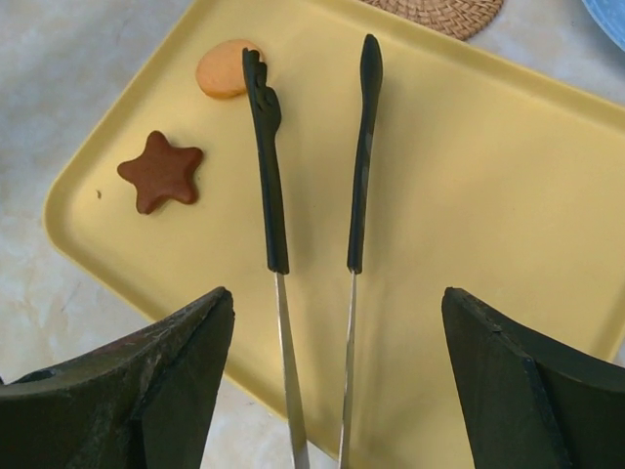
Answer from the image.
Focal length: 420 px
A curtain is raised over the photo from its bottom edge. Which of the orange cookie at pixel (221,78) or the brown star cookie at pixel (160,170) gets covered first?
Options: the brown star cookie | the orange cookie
the brown star cookie
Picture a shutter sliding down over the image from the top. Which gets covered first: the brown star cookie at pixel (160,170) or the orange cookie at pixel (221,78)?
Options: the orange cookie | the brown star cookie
the orange cookie
